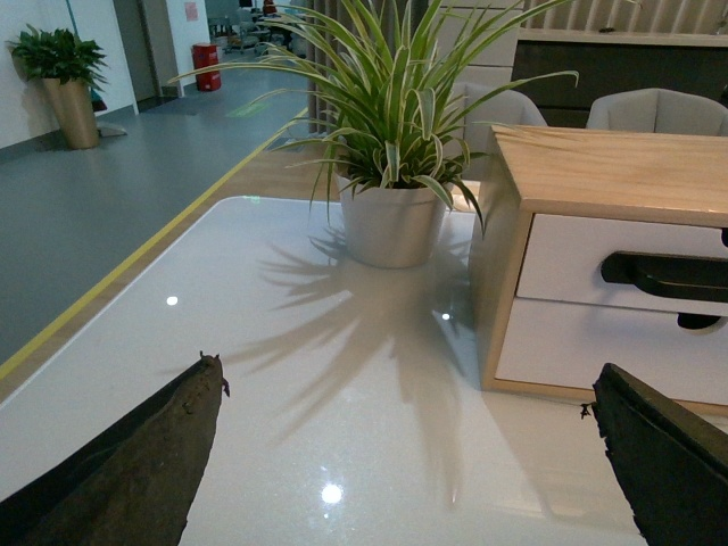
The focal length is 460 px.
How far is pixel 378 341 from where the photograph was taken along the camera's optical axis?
536 millimetres

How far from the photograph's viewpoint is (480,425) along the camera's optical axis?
428 mm

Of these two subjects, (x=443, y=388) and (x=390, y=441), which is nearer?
(x=390, y=441)

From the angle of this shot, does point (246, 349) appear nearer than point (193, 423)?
No

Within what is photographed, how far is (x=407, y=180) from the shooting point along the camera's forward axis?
1.935 ft

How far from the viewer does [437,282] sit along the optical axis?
0.65m

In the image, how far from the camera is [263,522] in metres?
0.35

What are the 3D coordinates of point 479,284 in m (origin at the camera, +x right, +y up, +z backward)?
(0.139, -0.007, -0.544)

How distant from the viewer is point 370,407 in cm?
44.9

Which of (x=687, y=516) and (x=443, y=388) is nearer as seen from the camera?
(x=687, y=516)

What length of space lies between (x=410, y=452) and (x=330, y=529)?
97mm

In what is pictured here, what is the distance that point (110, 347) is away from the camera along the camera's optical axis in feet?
1.71

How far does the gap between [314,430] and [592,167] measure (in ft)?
1.19

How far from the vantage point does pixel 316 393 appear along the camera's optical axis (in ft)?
1.52

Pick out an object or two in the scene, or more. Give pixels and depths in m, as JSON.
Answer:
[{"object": "potted spider plant", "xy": [393, 215], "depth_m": 0.616}, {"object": "drawer", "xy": [568, 262], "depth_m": 0.377}]

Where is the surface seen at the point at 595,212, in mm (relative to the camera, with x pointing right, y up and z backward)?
(182, 53, -354)

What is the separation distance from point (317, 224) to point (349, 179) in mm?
201

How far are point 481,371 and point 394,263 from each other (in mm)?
247
